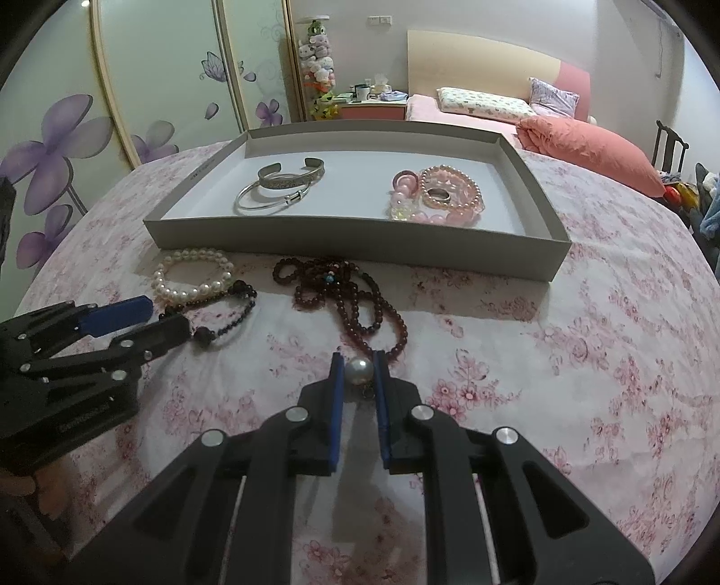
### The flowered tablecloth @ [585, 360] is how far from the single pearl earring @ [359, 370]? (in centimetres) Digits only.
13.2

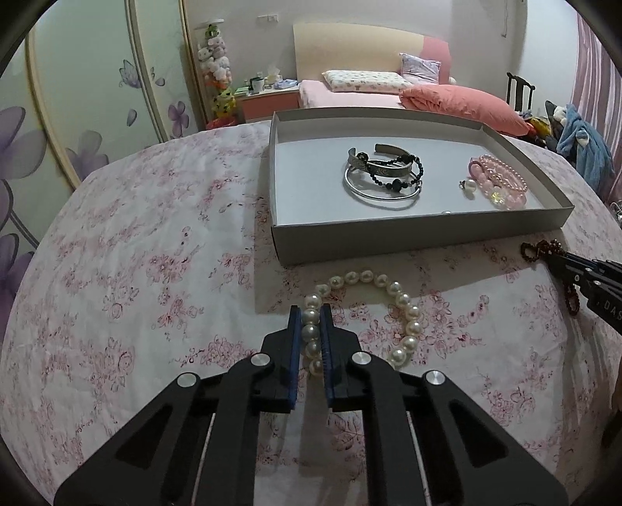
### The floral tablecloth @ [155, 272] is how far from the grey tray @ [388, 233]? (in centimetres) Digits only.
16.6

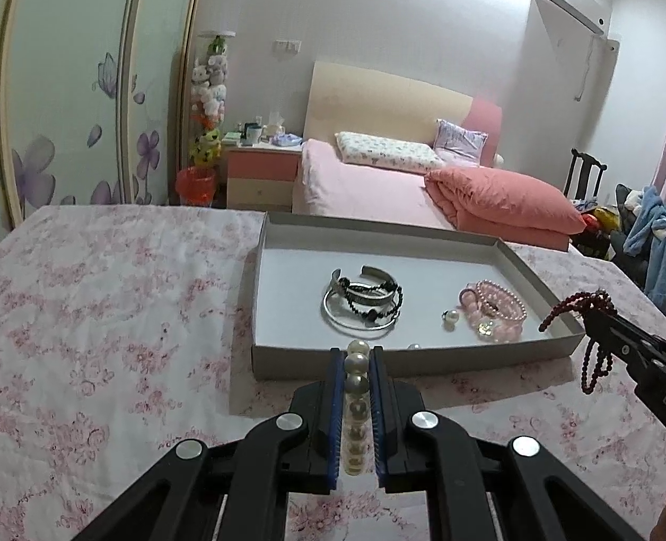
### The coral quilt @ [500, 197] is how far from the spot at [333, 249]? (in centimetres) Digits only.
111.7

